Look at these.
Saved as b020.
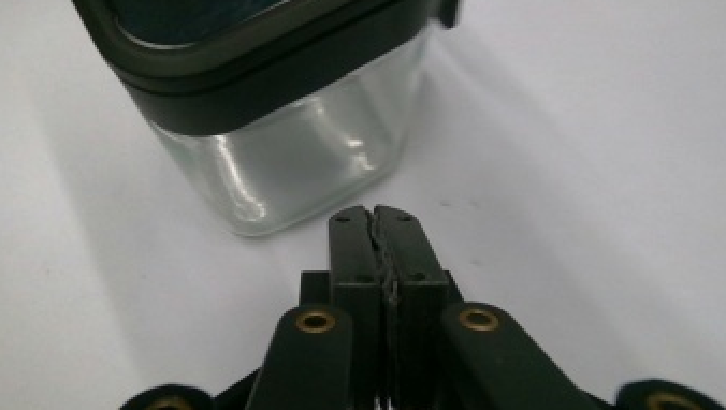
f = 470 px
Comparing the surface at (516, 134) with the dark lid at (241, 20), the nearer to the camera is the dark lid at (241, 20).
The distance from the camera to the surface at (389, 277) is 82mm.
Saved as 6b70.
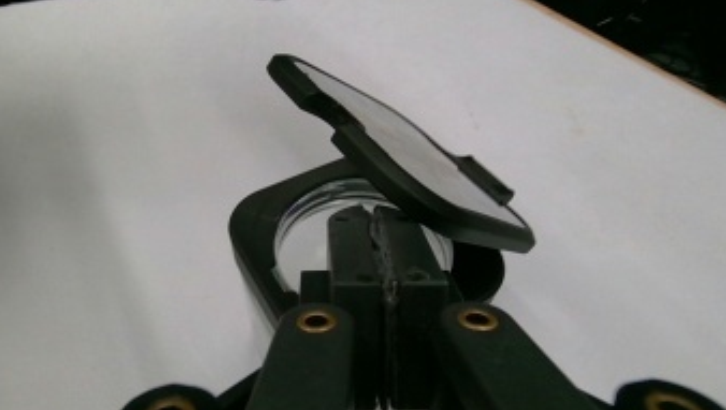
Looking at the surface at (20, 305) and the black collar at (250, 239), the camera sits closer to the black collar at (250, 239).
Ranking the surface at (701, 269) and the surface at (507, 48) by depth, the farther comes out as the surface at (507, 48).
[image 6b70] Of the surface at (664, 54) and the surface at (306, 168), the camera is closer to the surface at (306, 168).
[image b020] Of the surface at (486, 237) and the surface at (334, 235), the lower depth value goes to the surface at (334, 235).
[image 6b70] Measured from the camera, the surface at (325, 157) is 298mm away.
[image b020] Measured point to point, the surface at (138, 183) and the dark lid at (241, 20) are 105mm apart.
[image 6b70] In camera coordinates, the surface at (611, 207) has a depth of 289mm.
